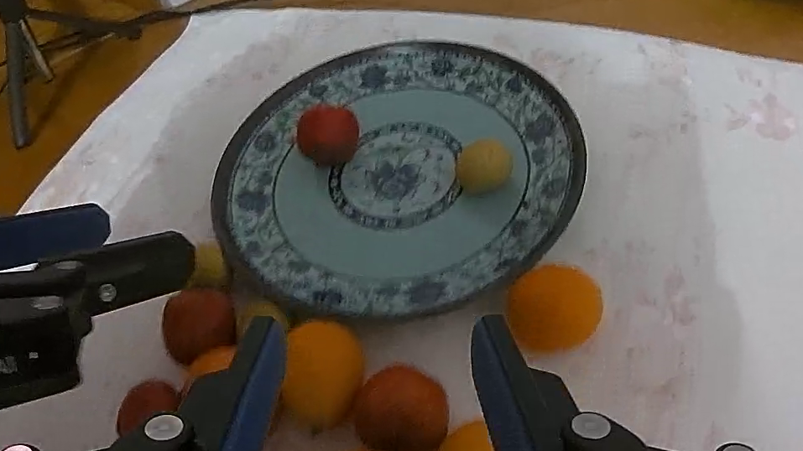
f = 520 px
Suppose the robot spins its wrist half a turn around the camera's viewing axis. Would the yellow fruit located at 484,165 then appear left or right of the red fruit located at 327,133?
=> Left
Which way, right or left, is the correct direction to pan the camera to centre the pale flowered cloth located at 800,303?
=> Right
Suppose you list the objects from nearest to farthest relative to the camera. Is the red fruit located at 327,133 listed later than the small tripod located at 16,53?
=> No
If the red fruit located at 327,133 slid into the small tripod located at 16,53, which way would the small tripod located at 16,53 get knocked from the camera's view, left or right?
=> Left
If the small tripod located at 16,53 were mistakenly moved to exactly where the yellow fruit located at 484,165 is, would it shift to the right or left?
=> Right
